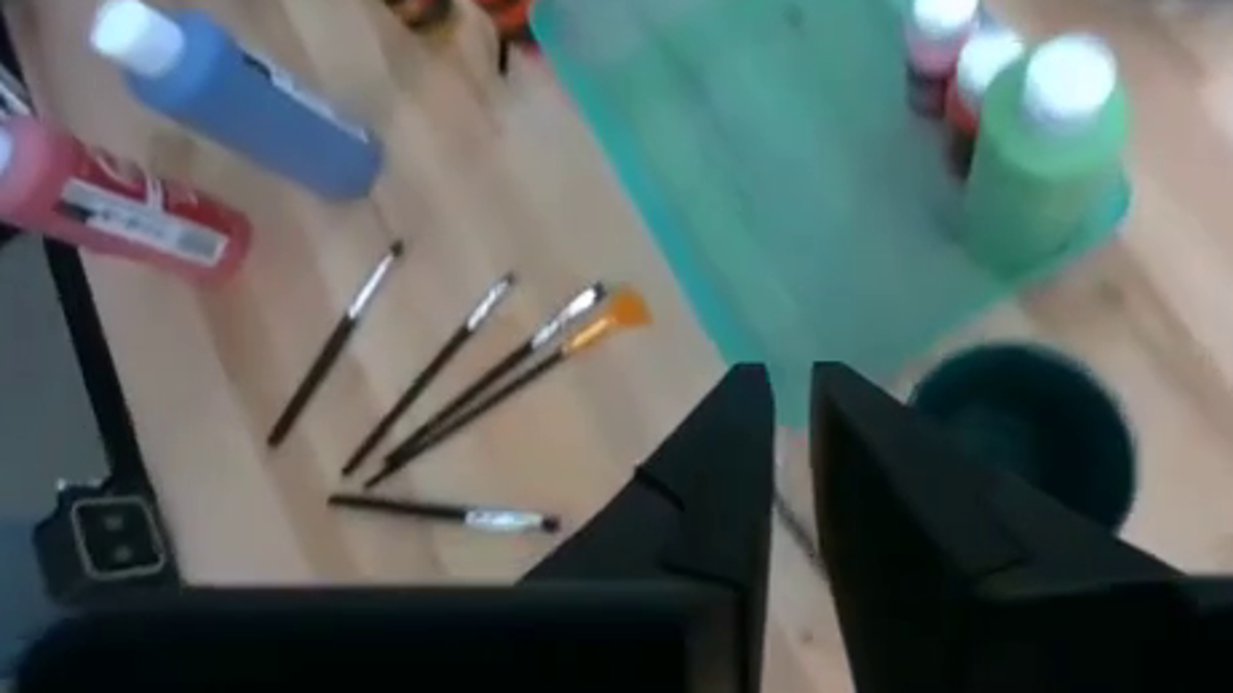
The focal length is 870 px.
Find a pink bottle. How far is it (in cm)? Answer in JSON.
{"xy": [41, 183], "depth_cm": 39.0}
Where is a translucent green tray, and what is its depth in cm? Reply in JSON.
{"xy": [718, 36], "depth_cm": 49.1}
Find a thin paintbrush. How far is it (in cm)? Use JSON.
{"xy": [493, 301], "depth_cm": 47.0}
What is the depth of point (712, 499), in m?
0.069
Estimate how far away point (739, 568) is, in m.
0.060
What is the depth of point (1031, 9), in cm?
45.7
